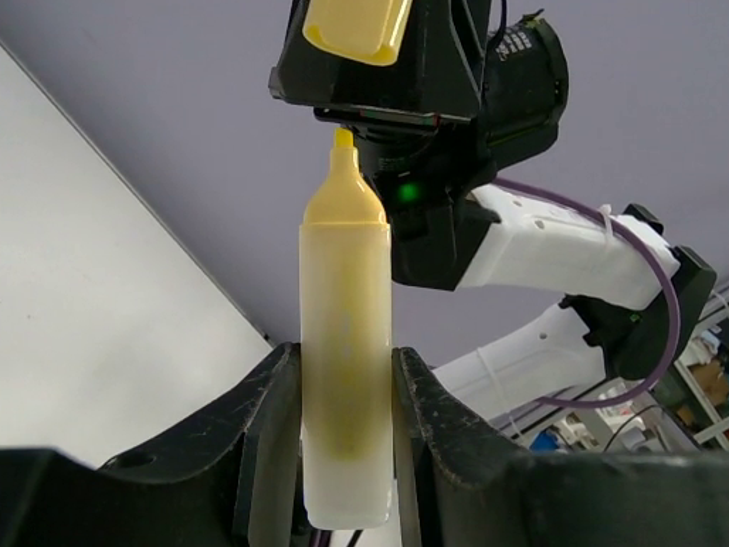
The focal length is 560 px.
Out of point (x=409, y=63) and point (x=658, y=183), which is closer in? Answer: Point (x=409, y=63)
How far off is point (x=355, y=221) from whoever took this picture in cm? Answer: About 13.7cm
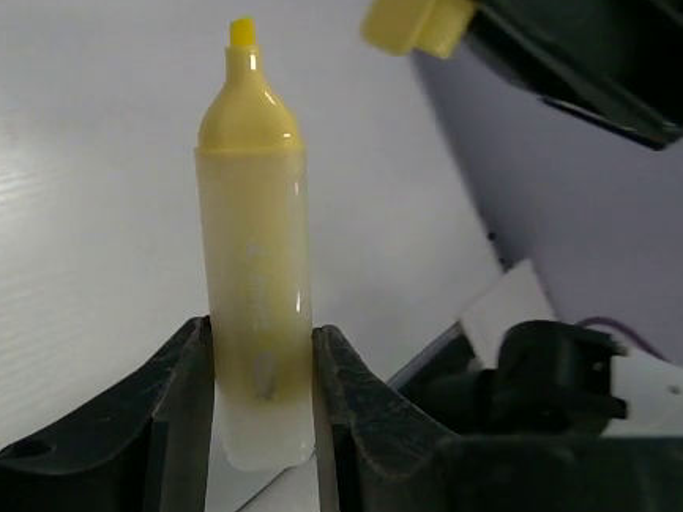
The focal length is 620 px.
Out of point (x=349, y=336) and point (x=27, y=265), which is closer in? Answer: Point (x=27, y=265)
How far off is point (x=238, y=44) from whoever took this picture in cm? Answer: About 12.8cm
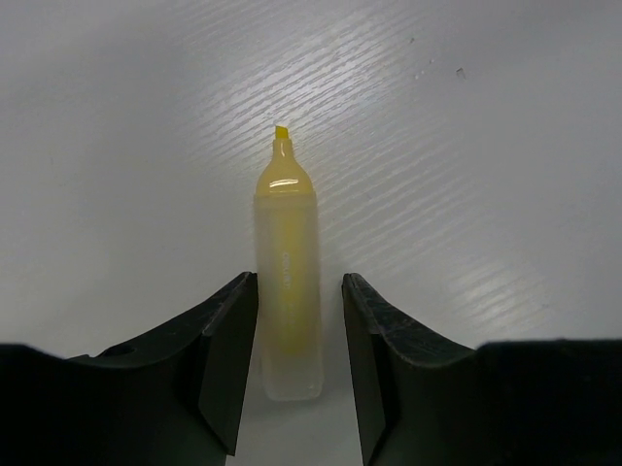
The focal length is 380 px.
How far off is point (x=458, y=298) from whoever took this picture in cm? Answer: About 15.3cm
